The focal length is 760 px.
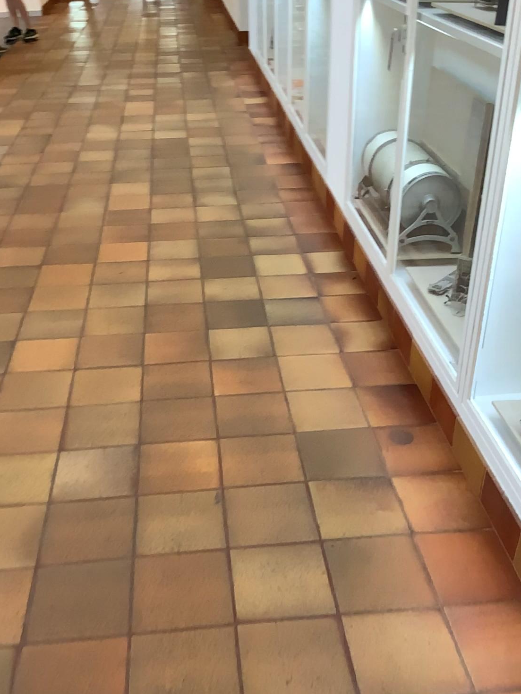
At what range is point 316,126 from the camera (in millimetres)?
4784

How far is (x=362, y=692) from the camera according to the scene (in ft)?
5.39

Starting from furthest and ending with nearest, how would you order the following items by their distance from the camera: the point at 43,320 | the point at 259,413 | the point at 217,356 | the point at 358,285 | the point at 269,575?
the point at 358,285, the point at 43,320, the point at 217,356, the point at 259,413, the point at 269,575

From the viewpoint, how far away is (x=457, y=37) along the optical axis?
2.32m

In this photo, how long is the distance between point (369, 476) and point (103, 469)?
2.67 ft

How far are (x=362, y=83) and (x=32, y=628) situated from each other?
2.83 metres

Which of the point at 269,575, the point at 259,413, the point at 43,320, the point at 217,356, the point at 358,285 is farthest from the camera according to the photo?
the point at 358,285

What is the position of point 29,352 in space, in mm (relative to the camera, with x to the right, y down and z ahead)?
(-898, 22, 2930)

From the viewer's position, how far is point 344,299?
3.32m

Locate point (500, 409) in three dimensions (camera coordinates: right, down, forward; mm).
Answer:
(707, 184, 2231)

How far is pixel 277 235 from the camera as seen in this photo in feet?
13.0

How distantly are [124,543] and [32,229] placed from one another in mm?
2487

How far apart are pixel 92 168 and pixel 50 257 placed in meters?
1.40

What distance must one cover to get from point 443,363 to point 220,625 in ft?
3.71

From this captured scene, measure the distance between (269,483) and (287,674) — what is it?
2.17 ft

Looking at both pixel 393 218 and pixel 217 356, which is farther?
pixel 393 218

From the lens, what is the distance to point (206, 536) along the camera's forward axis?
6.78 feet

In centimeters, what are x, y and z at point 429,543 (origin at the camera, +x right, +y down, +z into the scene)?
(46, 53, 203)

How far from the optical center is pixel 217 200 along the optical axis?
4415mm

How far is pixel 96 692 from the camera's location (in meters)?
1.65

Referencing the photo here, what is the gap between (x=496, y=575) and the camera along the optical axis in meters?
1.93

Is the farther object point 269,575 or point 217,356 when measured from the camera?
point 217,356
